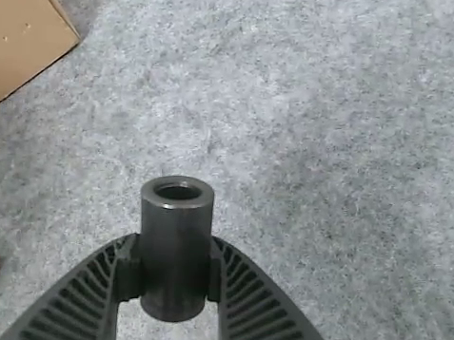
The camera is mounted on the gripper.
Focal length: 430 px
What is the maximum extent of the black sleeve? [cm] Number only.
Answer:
4.3
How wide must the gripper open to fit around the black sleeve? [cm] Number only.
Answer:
2.0
